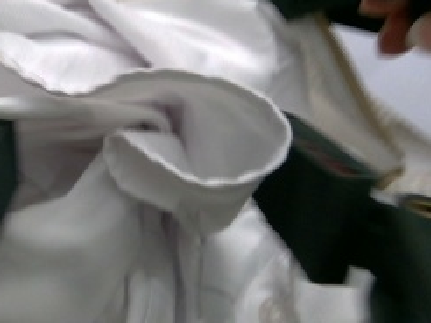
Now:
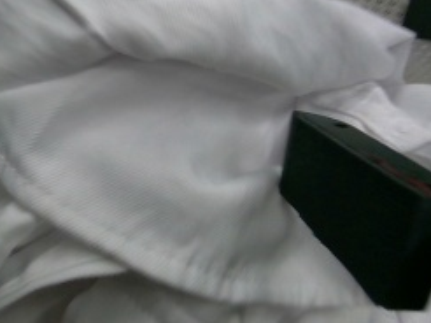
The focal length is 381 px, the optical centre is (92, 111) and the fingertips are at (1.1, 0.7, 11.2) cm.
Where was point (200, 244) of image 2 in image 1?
[59, 224]
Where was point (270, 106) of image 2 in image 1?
[119, 92]
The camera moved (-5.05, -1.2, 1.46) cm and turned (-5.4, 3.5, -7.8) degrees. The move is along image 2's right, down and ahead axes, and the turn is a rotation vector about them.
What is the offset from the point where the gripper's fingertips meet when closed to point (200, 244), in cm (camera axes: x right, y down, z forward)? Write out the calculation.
Same point in image 1: (59, 224)
Lens distortion: small
Without the rotation = (59, 224) rotated by (5.4, -3.5, 7.8) degrees = (24, 180)
Disparity in x = 24 - 200 = -176 px
Pixels from centre = 24 - 92 = -68 px
Depth = (focal length * move right - pixels from centre * move ahead) / disparity = (381 * (-5.05) - (-68) * 1.46) / (-176) = (-1924.05 - (-99.28)) / (-176) = -1824.77 / (-176) = 10.4 cm
Right of the camera = (x - centre x) * depth / focal length = (200 - 92) * 10.4 / 381 = 2.9 cm
Down from the camera = (y - centre y) * depth / focal length = (244 - 111) * 10.4 / 381 = 3.6 cm
Offset = (right, down, depth) - fingertips = (2.9, 3.6, 10.4) - (1.1, 0.7, 11.2) = (1.8, 2.9, -0.8) cm
Would the fingertips close on that exact spot? no
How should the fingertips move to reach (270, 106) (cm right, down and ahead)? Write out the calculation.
Same point in image 1: (119, 92)
Lens distortion: small
Without the rotation = (119, 92) rotated by (5.4, -3.5, 7.8) degrees = (101, 58)
Disparity in x = 101 - 270 = -169 px
Pixels from centre = 101 - 92 = 9 px
Depth = (focal length * move right - pixels from centre * move ahead) / disparity = (381 * (-5.05) - 9 * 1.46) / (-169) = (-1924.05 - 13.14) / (-169) = -1937.19 / (-169) = 11.5 cm
Right of the camera = (x - centre x) * depth / focal length = (270 - 92) * 11.5 / 381 = 5.4 cm
Down from the camera = (y - centre y) * depth / focal length = (106 - 111) * 11.5 / 381 = -0.2 cm
Offset = (right, down, depth) - fingertips = (5.4, -0.2, 11.5) - (1.1, 0.7, 11.2) = (4.3, -0.9, 0.3) cm
Would the fingertips close on that exact spot? maybe
